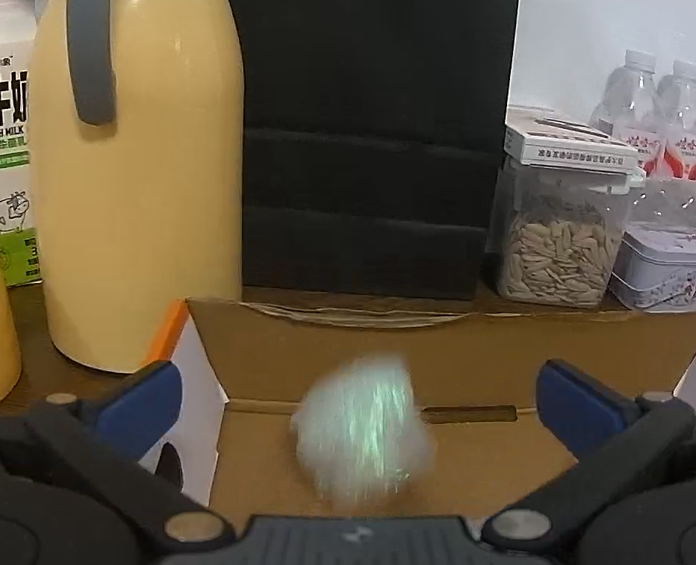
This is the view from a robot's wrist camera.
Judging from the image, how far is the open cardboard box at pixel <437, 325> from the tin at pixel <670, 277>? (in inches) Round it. roughly 11 inches
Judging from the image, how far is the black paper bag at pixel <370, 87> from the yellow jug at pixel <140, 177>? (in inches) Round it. roughly 8 inches
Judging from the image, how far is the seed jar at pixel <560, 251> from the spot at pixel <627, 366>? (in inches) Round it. roughly 6 inches
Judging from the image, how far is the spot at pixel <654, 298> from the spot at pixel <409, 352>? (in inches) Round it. roughly 11 inches
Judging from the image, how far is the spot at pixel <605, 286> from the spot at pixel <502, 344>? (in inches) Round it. roughly 8 inches
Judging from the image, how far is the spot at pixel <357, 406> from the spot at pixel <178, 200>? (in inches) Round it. roughly 6 inches
